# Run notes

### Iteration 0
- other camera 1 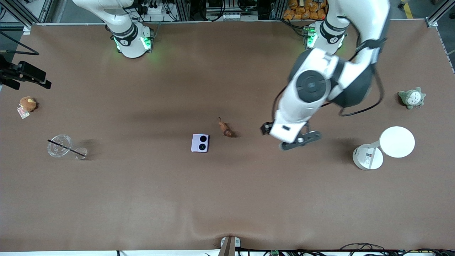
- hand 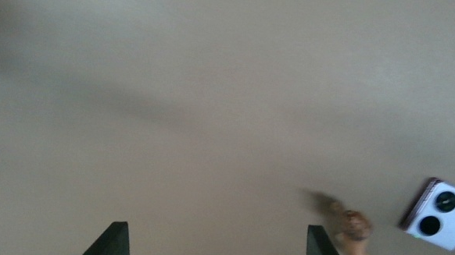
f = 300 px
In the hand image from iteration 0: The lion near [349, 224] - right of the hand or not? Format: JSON {"answer": true}

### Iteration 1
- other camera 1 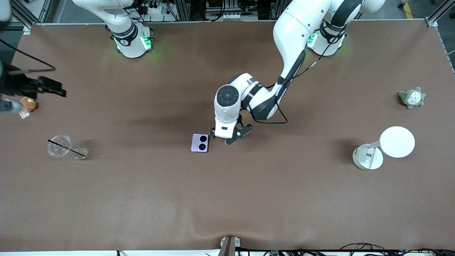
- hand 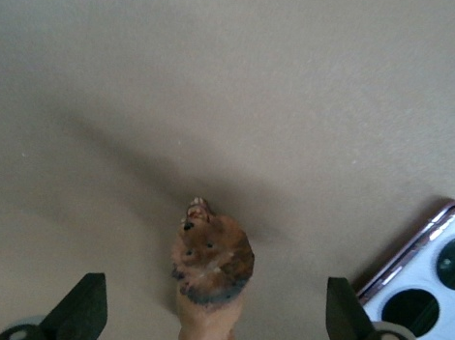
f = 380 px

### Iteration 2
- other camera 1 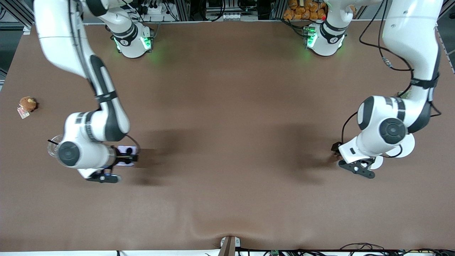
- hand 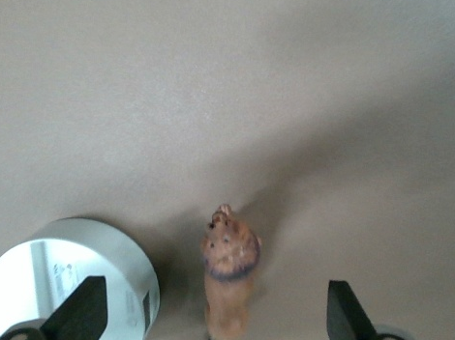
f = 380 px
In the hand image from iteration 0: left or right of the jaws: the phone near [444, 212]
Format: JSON {"answer": "right"}
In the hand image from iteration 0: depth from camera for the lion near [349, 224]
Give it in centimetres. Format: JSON {"answer_cm": 37.7}
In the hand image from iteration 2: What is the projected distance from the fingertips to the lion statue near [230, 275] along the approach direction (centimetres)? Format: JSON {"answer_cm": 3.6}
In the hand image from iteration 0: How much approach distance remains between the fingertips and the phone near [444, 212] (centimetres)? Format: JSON {"answer_cm": 23.6}
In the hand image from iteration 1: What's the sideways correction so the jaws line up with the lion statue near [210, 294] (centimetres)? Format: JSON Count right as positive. {"right_cm": -0.2}
